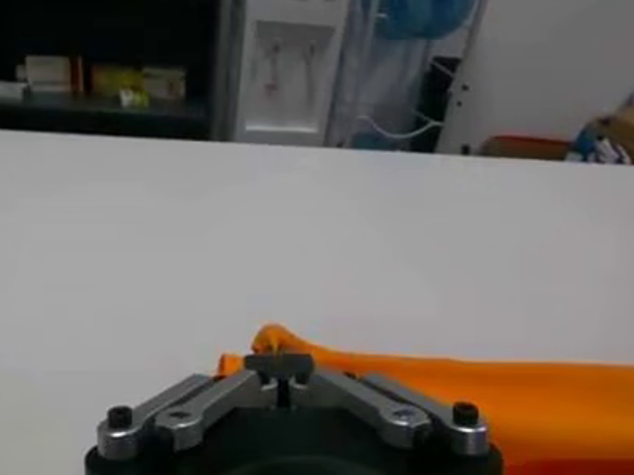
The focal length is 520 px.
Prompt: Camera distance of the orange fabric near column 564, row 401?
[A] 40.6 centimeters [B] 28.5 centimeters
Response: B

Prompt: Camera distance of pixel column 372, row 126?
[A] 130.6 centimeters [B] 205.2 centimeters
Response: B

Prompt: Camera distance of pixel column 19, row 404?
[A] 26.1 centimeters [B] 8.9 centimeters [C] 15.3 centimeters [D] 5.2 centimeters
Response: A

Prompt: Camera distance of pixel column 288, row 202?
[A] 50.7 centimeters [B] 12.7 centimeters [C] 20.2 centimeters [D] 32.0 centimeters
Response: A

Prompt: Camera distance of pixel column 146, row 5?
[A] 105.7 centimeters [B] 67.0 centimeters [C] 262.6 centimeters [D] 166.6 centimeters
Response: D

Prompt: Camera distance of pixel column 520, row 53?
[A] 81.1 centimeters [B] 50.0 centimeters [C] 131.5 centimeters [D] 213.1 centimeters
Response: D

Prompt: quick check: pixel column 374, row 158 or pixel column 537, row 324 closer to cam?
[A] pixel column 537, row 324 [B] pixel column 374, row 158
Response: A

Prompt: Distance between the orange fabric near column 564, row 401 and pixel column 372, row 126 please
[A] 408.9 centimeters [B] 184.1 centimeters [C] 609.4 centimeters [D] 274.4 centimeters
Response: B

